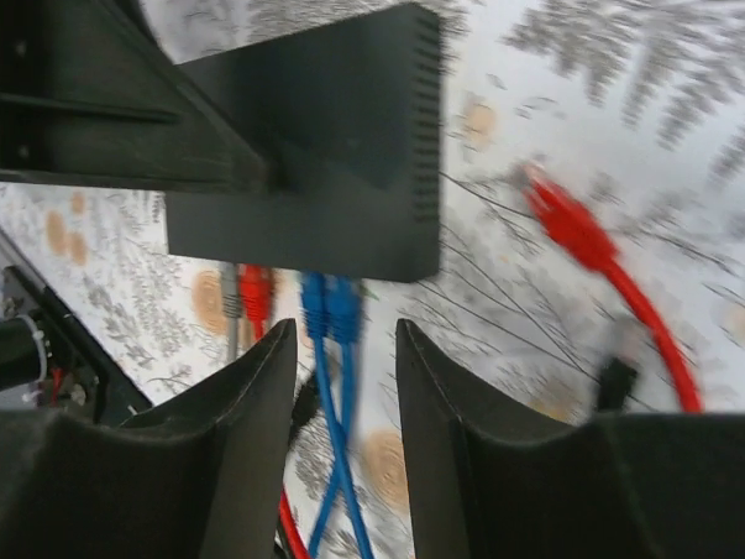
(1) Is the red plug at pixel (255, 276) inside 19 cm of the manipulator's finger tips?
[a] No [b] Yes
Solution: b
